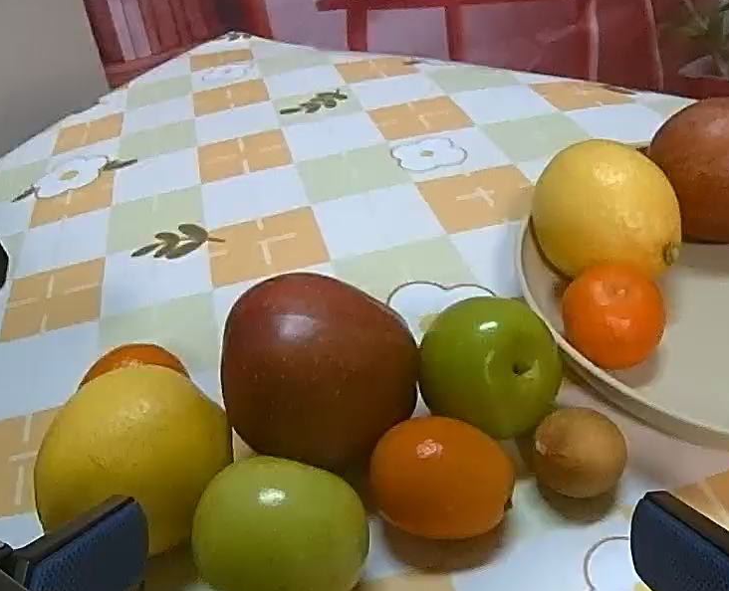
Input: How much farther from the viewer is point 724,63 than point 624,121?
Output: Approximately 567 mm.
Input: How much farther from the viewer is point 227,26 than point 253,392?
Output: Approximately 640 mm.
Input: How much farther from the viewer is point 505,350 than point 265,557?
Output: Approximately 45 mm.
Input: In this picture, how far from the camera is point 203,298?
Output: Approximately 330 mm.
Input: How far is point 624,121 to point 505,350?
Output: Approximately 263 mm.
